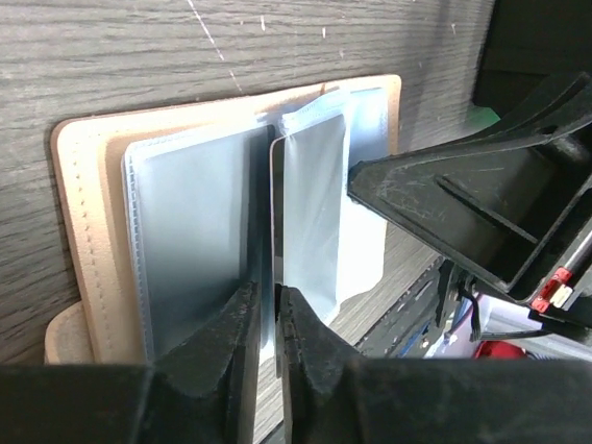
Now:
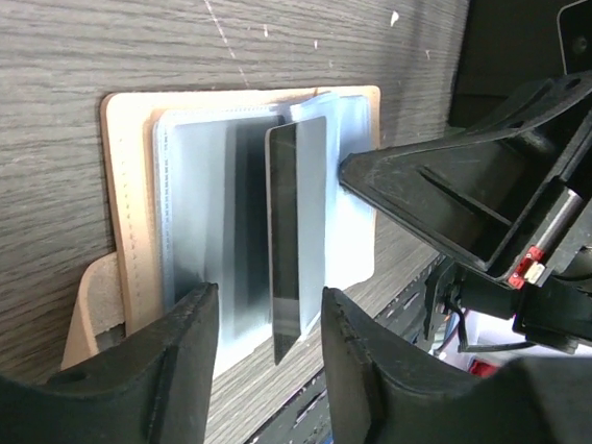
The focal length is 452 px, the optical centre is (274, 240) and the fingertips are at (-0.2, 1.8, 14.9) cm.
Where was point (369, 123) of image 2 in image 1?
[386, 119]
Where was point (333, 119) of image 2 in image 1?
[343, 120]
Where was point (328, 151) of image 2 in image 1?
[336, 154]
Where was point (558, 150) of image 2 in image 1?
out of view
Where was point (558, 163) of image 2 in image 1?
out of view
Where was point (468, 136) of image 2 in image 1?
[492, 140]
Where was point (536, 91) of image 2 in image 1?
[569, 85]
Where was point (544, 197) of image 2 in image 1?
[576, 212]
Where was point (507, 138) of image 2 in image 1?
[537, 145]
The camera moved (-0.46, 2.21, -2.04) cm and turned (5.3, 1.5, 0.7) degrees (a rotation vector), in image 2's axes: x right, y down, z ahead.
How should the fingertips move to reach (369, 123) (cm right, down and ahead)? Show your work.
In image 1: (386, 119)
Lens distortion: small
Without the rotation = (386, 119) rotated by (-5.3, -1.5, -0.7) degrees = (370, 162)
Disparity in y = 162 − 123 = 39 px
Pixels from centre = 162 − 240 = -78 px
Depth = (focal length × move down − pixels from centre × move ahead) / disparity = (452 × 2.21 − (-78) × (-2.04)) / 39 = (998.92 − 159.12) / 39 = 839.8 / 39 = 21.5 cm
Right of the camera = (x − centre x) × depth / focal length = (369 − 274) × 21.5 / 452 = 4.5 cm
Down from the camera = (y − centre y) × depth / focal length = (123 − 240) × 21.5 / 452 = -5.6 cm
From the fingertips = (right, down, depth) − fingertips = (4.5, -5.6, 21.5) − (-0.2, 1.8, 14.9) = (4.7, -7.4, 6.6) cm
Would the fingertips close on that exact spot? no
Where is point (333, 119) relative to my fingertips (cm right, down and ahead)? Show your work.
In image 1: (343, 120)
Lens distortion: small
Without the rotation = (343, 120) rotated by (-5.3, -1.5, -0.7) degrees = (328, 163)
Disparity in y = 163 − 119 = 44 px
Pixels from centre = 163 − 240 = -77 px
Depth = (focal length × move down − pixels from centre × move ahead) / disparity = (452 × 2.21 − (-77) × (-2.04)) / 44 = (998.92 − 157.08) / 44 = 841.84 / 44 = 19.1 cm
Right of the camera = (x − centre x) × depth / focal length = (333 − 274) × 19.1 / 452 = 2.5 cm
Down from the camera = (y − centre y) × depth / focal length = (119 − 240) × 19.1 / 452 = -5.1 cm
From the fingertips = (right, down, depth) − fingertips = (2.5, -5.1, 19.1) − (-0.2, 1.8, 14.9) = (2.7, -6.9, 4.2) cm
Would the fingertips close on that exact spot? no
